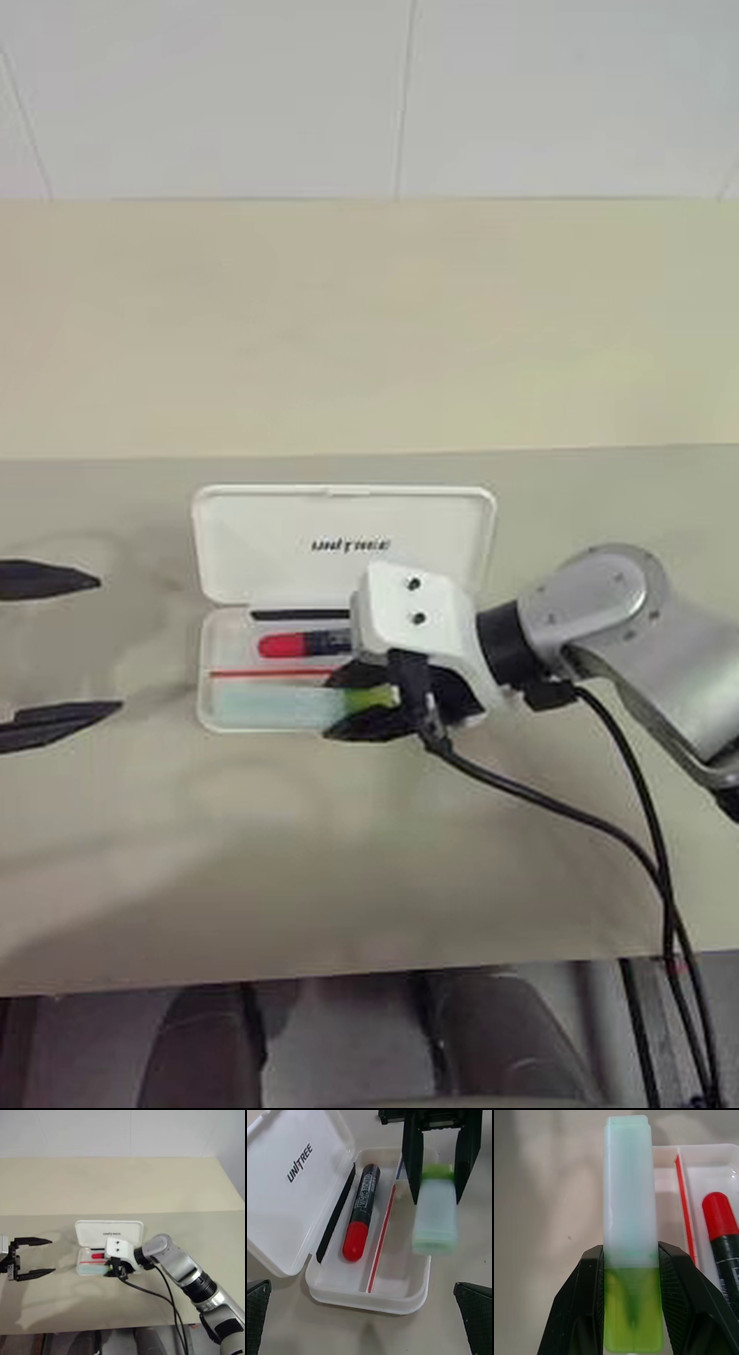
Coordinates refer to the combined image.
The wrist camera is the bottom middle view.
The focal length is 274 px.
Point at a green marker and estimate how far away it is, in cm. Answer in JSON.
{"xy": [435, 1210], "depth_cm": 16.5}
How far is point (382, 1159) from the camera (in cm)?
29.4
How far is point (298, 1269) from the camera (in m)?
0.19
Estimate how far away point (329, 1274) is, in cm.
21.5
